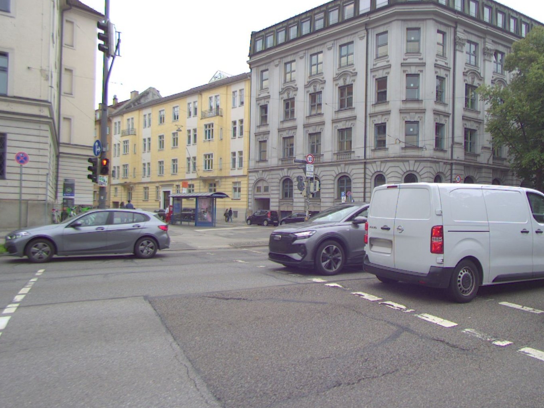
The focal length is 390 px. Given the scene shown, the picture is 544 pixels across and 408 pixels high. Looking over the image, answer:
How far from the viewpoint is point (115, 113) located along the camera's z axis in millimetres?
71050

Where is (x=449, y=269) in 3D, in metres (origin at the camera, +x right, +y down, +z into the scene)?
(2.75, 0.97, 5.93)

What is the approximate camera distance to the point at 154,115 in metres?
63.0

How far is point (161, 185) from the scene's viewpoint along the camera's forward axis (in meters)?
61.5

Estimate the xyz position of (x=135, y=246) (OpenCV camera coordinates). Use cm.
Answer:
(-400, 120, 1186)

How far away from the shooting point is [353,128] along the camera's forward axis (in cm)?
3836

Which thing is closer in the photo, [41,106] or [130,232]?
[130,232]

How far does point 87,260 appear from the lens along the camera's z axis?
36.0 ft

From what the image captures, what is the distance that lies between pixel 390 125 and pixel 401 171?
423cm

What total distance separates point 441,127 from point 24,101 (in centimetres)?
3250

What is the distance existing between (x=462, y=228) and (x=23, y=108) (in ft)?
74.1

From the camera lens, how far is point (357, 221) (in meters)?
6.40

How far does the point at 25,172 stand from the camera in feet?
69.6

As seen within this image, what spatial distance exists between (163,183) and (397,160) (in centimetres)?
3787

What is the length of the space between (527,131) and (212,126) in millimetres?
35942

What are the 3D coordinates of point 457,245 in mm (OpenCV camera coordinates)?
(2852, 616, 5920)

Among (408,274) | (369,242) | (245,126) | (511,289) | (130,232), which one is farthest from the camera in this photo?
(245,126)

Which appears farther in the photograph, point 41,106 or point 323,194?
point 323,194

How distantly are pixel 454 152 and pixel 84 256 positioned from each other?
3379 centimetres

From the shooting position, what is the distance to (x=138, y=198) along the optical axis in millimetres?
65893

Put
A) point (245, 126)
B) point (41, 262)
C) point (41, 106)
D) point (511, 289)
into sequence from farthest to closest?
point (245, 126) → point (41, 106) → point (41, 262) → point (511, 289)

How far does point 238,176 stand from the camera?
1975 inches

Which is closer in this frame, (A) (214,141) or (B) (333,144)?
(B) (333,144)
